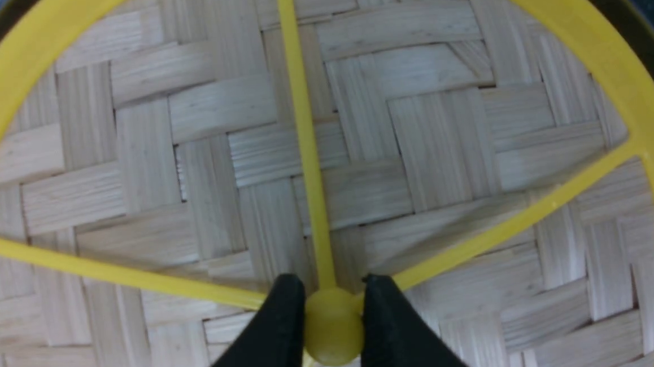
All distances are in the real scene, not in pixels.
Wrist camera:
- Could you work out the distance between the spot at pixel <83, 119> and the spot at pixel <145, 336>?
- 6.2 centimeters
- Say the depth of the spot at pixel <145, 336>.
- 13.1 centimeters
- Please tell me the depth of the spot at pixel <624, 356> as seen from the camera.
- 13.6 centimeters
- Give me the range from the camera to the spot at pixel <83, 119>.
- 14.3 centimeters
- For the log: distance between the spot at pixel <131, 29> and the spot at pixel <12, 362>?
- 9.6 centimeters
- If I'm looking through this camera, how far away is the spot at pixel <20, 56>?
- 14.3 centimeters
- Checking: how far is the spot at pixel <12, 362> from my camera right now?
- 13.5 centimeters
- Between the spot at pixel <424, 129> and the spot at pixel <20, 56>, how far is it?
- 11.5 centimeters
